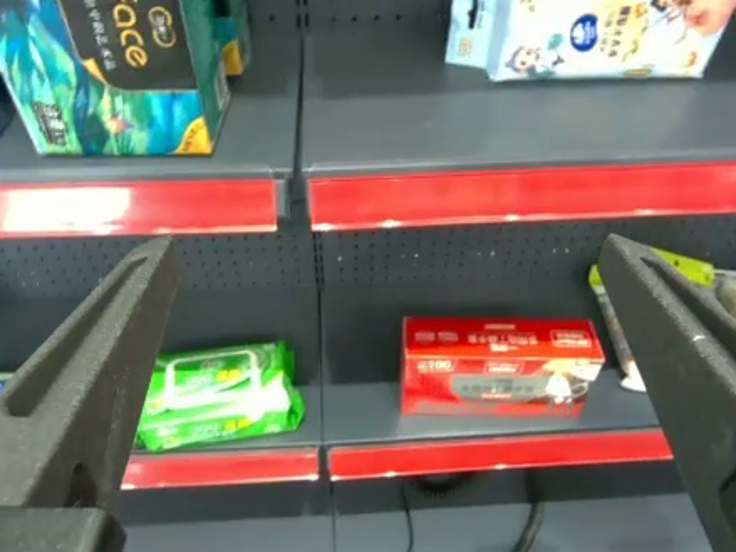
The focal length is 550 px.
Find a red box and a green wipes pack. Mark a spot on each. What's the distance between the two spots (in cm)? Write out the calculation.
Red box: pixel (502, 364), depth ≈ 65.9 cm
Green wipes pack: pixel (227, 396), depth ≈ 68.4 cm
Difference across the image ≈ 33.8 cm
Depth difference = 68.4 - 65.9 = 2.5 cm
Total distance = sqrt(difference across the image^2 + depth difference^2) = sqrt(33.8^2 + 2.5^2) = 33.9 cm
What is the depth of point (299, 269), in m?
0.910
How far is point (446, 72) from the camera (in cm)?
54.9
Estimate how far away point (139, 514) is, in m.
1.010
